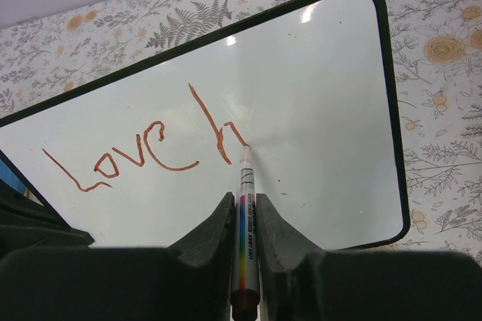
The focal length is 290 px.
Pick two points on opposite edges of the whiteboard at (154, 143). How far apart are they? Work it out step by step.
True span ~ 30.0 cm
Edges: (7, 161), (396, 115)
Span in pixels = sqrt((396 - 7)**2 + (161 - 115)**2) = 392 px
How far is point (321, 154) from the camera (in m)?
0.212
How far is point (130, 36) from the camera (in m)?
0.512
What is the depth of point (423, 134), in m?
0.304
